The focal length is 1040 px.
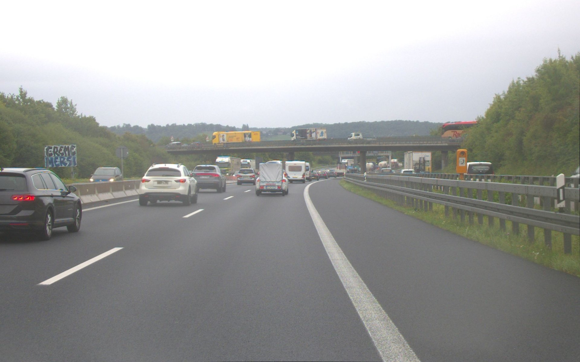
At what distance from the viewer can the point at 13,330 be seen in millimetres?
9606

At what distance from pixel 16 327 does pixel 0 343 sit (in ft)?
2.50

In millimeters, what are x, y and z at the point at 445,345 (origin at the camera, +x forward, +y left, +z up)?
(8817, -1340, -1428)

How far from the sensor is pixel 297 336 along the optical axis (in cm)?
927

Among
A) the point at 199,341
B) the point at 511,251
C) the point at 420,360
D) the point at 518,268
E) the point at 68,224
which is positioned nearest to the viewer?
the point at 420,360

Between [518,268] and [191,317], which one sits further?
[518,268]

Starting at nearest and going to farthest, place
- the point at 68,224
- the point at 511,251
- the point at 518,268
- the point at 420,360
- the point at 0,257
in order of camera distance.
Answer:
the point at 420,360 → the point at 518,268 → the point at 0,257 → the point at 511,251 → the point at 68,224

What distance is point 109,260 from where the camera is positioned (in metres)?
16.7

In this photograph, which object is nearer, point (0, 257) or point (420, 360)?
point (420, 360)

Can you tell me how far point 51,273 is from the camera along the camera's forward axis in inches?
583

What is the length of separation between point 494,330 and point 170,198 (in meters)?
30.2

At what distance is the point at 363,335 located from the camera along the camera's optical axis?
9.38 metres

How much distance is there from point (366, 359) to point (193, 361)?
1363 mm

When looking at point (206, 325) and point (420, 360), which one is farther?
point (206, 325)

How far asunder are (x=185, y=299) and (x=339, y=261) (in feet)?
16.8

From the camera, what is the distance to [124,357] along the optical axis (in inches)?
326

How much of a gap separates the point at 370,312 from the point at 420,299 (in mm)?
1371

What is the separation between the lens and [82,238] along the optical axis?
2161 centimetres

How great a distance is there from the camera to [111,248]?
1907cm

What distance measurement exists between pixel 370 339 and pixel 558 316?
2494 mm

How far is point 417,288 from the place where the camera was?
13.1 meters

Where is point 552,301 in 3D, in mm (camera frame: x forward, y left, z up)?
(11939, -3047, -1425)

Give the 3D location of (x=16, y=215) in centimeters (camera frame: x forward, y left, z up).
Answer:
(1939, 508, -71)
